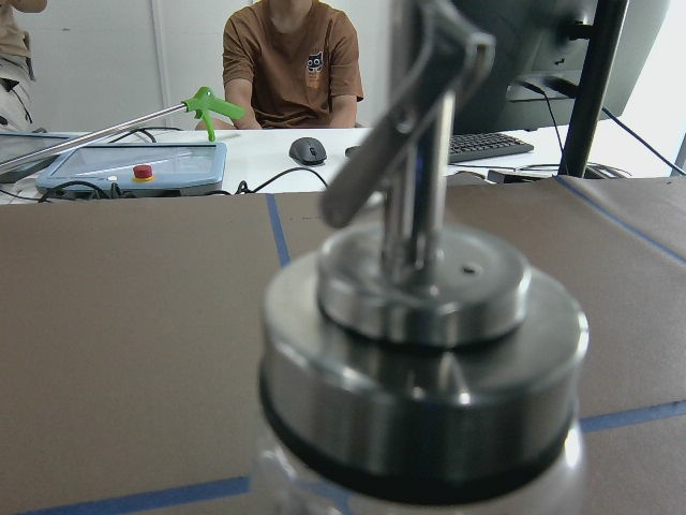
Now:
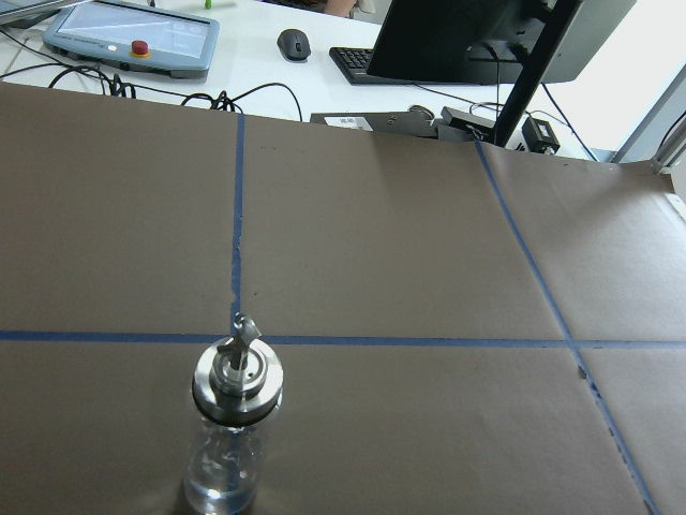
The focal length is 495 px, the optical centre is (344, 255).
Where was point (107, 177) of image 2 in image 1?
[103, 275]
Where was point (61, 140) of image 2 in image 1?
[42, 246]
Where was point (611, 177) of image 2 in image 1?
out of view
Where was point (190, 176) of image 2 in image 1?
[217, 258]
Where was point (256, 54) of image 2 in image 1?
[269, 166]
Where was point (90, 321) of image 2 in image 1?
[71, 479]
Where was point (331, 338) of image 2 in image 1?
hidden
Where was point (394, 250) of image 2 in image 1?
hidden
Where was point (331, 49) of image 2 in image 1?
[347, 150]
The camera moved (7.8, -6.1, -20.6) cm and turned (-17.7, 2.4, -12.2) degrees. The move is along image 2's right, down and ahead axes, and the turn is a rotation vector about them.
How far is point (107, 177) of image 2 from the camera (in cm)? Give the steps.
In image 1: (103, 275)
Lens distortion: small
Corrected for the turn = (103, 275) rotated by (17.7, -2.4, 12.2) degrees = (81, 60)
Parallax in y = 60 - 177 = -117 px
Pixels from centre = 60 - 255 = -195 px
Depth = (focal length * move down - pixels from centre * move ahead) / parallax = (495 * (-6.1) - (-195) * (-20.6)) / (-117) = (-3019.5 - 4017) / (-117) = -7036.5 / (-117) = 60.1 cm
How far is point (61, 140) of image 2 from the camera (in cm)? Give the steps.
In image 1: (42, 246)
Lens distortion: small
Corrected for the turn = (42, 246) rotated by (17.7, -2.4, 12.2) degrees = (14, 10)
Parallax in y = 10 - 140 = -130 px
Pixels from centre = 10 - 255 = -245 px
Depth = (focal length * move down - pixels from centre * move ahead) / parallax = (495 * (-6.1) - (-245) * (-20.6)) / (-130) = (-3019.5 - 5047) / (-130) = -8066.5 / (-130) = 62.0 cm
